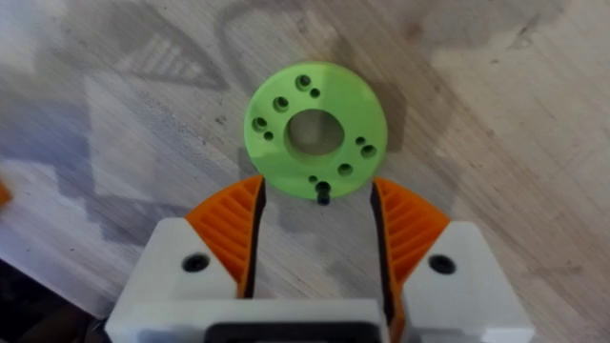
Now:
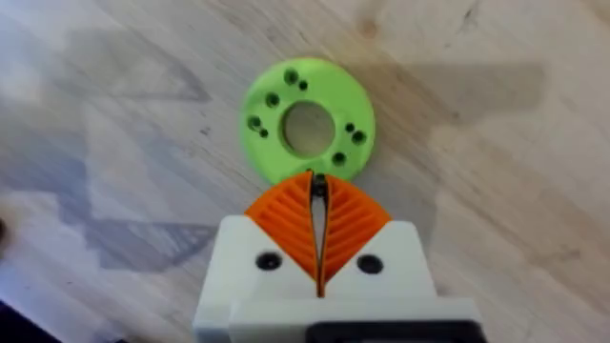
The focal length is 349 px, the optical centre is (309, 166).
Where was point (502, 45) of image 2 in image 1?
[556, 67]
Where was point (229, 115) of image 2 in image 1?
[247, 107]
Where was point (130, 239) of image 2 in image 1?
[135, 217]
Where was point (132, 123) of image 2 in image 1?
[140, 103]
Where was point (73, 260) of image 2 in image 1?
[76, 230]
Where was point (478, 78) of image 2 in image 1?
[522, 99]
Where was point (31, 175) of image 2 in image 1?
[28, 145]
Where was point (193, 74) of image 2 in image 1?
[211, 59]
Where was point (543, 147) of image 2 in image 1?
[570, 174]
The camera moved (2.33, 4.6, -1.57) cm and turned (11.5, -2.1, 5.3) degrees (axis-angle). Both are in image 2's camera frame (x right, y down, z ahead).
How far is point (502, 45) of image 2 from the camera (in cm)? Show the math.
In image 1: (556, 67)
Lens distortion: small
Corrected for the turn = (556, 67) rotated by (-11.5, 2.1, -5.3) degrees = (558, 116)
Disparity in y = 116 - 45 = 71 px
Pixels from centre = 116 - 166 = -50 px
Depth = (focal length · move down - pixels from centre · move ahead) / disparity = (349 · 4.6 - (-50) · (-1.57)) / 71 = (1605.4 - 78.5) / 71 = 1526.9 / 71 = 21.5 cm
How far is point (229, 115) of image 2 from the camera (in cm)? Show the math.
In image 1: (247, 107)
Lens distortion: small
Corrected for the turn = (247, 107) rotated by (-11.5, 2.1, -5.3) degrees = (259, 183)
Disparity in y = 183 - 115 = 68 px
Pixels from centre = 183 - 166 = 17 px
Depth = (focal length · move down - pixels from centre · move ahead) / disparity = (349 · 4.6 - 17 · (-1.57)) / 68 = (1605.4 - (-26.69)) / 68 = 1632.09 / 68 = 24.0 cm
